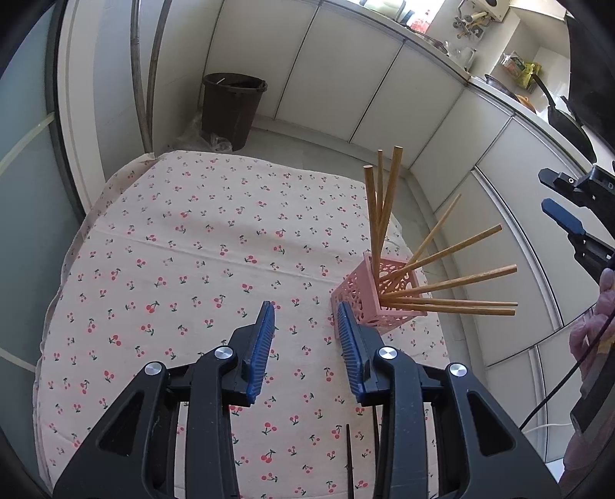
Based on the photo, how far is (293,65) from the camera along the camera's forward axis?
799 mm

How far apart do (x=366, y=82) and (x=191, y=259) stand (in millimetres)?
1054

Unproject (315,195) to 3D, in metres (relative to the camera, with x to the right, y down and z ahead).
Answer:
(0.016, -0.109, 0.456)

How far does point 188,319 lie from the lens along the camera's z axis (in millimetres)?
246

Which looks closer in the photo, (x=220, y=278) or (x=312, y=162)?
(x=220, y=278)

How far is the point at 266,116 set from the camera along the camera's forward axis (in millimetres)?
1010

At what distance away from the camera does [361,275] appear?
26.7cm

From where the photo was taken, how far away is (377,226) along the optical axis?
0.215m

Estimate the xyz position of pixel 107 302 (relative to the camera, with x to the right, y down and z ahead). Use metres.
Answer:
(-0.247, 0.064, 0.210)

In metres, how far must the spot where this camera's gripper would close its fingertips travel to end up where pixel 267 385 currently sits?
0.162

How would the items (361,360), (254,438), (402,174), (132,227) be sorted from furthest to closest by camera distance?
(402,174)
(132,227)
(254,438)
(361,360)

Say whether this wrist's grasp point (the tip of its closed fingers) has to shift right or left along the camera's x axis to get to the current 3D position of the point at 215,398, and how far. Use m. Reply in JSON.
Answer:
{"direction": "left", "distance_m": 0.026}

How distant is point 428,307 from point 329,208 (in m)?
0.272

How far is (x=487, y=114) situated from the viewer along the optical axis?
67.5 cm

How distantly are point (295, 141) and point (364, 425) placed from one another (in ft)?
3.932

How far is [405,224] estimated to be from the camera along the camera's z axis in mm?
1017

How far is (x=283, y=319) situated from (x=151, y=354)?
6.73 inches

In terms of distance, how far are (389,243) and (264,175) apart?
0.906 ft

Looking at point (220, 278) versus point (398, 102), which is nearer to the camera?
point (220, 278)

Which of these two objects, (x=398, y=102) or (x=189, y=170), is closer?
(x=189, y=170)

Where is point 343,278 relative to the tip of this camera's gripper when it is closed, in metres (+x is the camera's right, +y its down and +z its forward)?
(0.057, 0.008, 0.231)

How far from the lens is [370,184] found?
0.190 metres

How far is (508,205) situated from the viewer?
60.7cm

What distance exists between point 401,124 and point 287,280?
110.5cm

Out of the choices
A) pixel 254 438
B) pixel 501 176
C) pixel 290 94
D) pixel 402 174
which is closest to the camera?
pixel 254 438

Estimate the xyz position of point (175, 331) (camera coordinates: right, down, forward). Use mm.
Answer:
(-152, 92, 231)

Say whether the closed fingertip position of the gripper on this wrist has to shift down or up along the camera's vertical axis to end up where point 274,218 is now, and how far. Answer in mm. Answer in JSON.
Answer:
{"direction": "up", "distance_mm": 87}
